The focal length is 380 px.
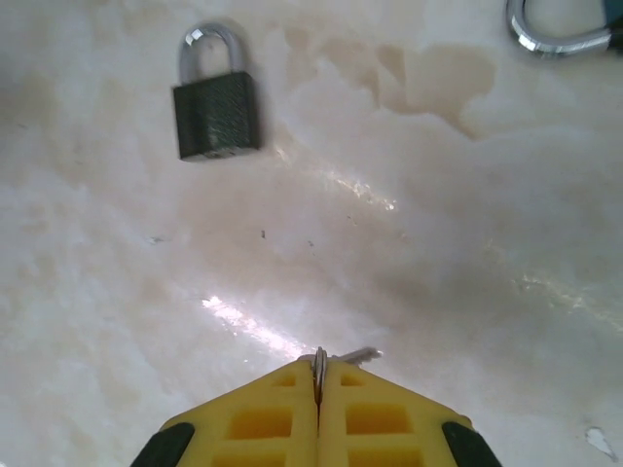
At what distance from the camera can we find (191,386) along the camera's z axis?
165 millimetres

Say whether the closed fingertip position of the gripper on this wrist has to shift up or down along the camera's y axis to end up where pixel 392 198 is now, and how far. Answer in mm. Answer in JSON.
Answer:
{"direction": "up", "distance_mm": 49}

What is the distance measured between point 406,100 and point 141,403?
0.17 metres

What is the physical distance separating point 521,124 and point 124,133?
0.16 meters

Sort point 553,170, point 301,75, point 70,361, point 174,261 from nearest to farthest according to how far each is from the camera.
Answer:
point 553,170
point 301,75
point 174,261
point 70,361

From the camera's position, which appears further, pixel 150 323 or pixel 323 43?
pixel 150 323

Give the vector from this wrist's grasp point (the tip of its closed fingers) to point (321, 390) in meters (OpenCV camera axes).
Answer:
(0.001, -0.005, -0.018)

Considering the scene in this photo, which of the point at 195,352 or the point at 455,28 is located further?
the point at 195,352

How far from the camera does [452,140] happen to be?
12.9cm

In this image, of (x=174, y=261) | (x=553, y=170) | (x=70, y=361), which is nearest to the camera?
(x=553, y=170)

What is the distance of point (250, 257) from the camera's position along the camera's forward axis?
15.3cm

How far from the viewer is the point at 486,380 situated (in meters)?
0.13

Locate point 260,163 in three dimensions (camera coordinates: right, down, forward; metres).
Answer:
(-0.020, -0.029, 0.149)

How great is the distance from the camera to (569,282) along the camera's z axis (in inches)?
4.77

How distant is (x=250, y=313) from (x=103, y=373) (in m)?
0.08

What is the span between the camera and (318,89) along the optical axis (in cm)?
14.1

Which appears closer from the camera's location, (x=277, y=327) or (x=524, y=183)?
(x=524, y=183)

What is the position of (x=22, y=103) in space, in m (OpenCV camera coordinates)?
(-0.139, -0.065, 0.183)

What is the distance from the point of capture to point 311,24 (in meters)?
0.14

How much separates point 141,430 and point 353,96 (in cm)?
17.2

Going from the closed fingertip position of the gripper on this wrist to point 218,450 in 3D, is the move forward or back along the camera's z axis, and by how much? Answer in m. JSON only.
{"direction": "back", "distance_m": 0.035}

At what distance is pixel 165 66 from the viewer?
159 mm

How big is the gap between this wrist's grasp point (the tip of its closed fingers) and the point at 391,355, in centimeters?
5.5

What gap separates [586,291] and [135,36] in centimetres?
19.7

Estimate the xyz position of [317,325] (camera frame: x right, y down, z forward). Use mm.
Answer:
(2, 34, 147)

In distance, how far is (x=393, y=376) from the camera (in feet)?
0.46
